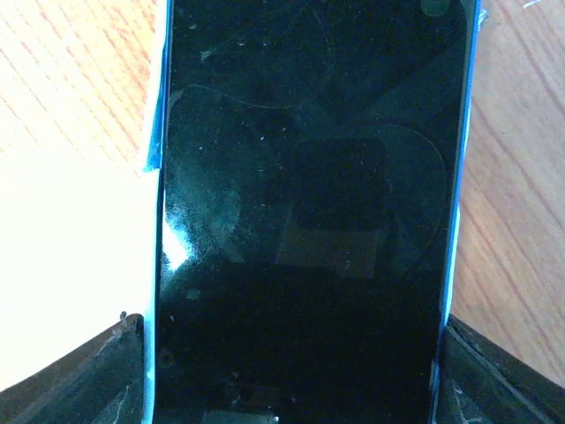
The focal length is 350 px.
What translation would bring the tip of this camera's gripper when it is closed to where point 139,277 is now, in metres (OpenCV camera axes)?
(-0.042, -0.013, 0.002)

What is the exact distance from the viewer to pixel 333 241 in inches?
3.32

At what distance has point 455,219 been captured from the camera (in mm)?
91

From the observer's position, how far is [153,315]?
0.282ft

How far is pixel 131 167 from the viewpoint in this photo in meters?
0.097

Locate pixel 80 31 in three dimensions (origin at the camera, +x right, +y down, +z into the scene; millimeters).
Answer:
(-56, -50, 95)

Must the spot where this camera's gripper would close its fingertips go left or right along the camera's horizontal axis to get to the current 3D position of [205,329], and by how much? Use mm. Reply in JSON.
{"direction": "left", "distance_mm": 21}

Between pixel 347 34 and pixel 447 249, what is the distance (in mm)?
59

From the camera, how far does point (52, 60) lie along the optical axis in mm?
95

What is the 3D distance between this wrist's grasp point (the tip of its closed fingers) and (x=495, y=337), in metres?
0.060

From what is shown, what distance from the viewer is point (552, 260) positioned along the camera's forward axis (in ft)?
0.316

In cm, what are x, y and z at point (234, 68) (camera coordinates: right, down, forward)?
(-1.2, -3.4, 8.3)

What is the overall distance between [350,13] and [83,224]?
9.1 centimetres

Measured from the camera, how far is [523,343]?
0.097 meters

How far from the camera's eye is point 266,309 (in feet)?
0.280

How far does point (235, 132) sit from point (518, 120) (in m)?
0.078

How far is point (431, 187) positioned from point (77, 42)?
0.103 metres

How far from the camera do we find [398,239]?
8.4cm

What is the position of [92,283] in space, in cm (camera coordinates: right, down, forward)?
(-5.4, 2.1, 9.8)

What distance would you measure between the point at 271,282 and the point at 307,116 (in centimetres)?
4.1

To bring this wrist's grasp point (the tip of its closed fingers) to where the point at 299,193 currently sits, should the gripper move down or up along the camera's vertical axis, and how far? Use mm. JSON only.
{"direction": "up", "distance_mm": 37}
